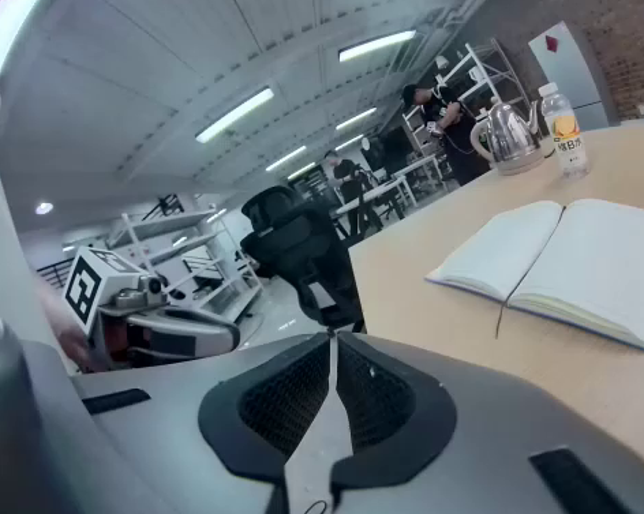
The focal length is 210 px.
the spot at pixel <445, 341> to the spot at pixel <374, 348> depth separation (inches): 5.4
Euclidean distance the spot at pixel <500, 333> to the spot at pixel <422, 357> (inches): 7.4
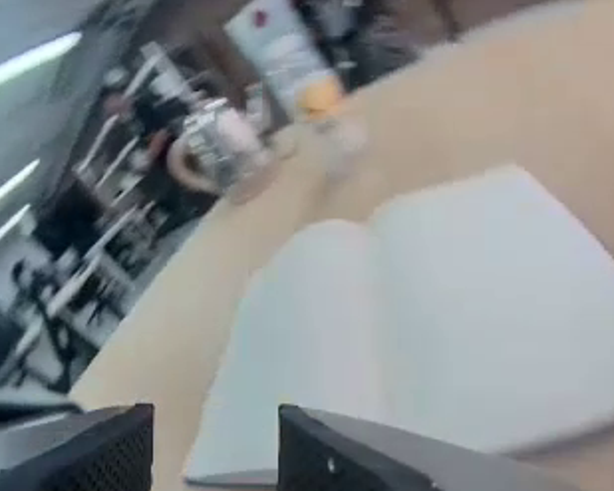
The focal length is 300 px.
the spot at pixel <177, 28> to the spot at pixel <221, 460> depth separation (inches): 106.9
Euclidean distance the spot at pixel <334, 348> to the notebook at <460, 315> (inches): 3.0
